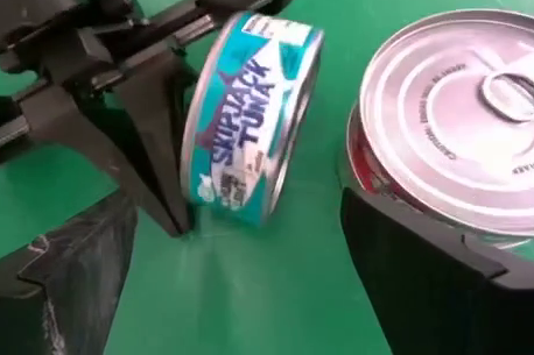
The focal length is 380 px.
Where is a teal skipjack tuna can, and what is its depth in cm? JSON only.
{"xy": [247, 127], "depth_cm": 12.4}
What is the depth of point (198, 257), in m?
0.183
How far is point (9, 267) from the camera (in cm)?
6.3
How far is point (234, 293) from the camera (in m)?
0.174
